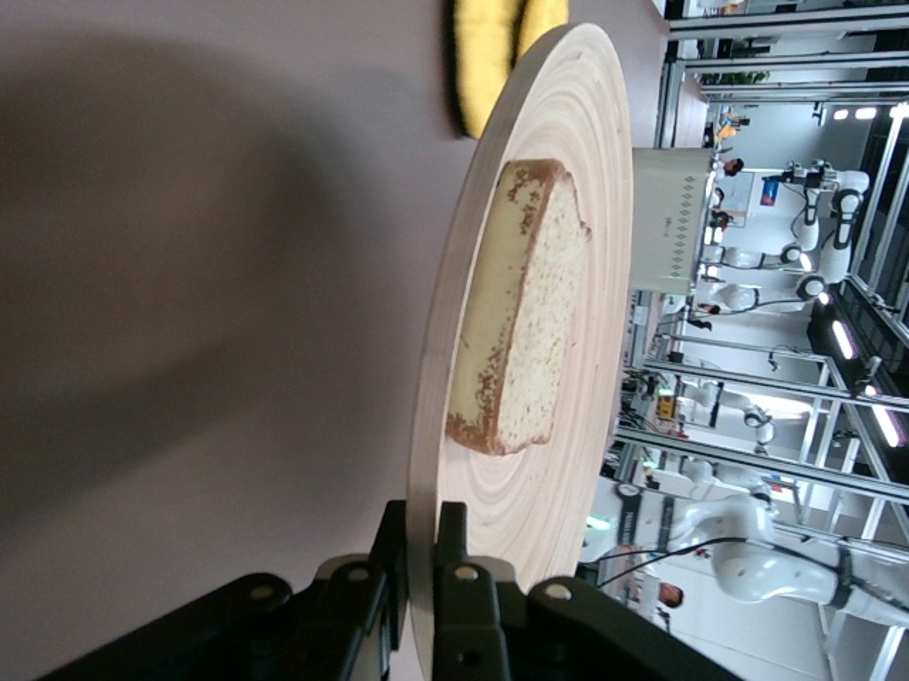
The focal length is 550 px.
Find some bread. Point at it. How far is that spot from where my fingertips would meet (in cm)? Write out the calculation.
Where the fingertips would meet: at (424, 554), depth ≈ 16.4 cm
Bread: at (527, 327), depth ≈ 19.2 cm
Forward = object depth − fingertip depth = 19.2 − 16.4 = 2.8 cm
Right of the fingertips ≈ 3.4 cm
Down from the fingertips ≈ -6.9 cm
Straight-line distance = √(forward² + right² + down²) = √(2.8² + 3.4² + (-6.9)²) = 8.2 cm
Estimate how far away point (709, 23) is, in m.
1.357
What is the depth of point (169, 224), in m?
0.214
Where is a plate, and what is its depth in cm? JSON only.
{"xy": [600, 170], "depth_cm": 28.3}
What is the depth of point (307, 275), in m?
0.295
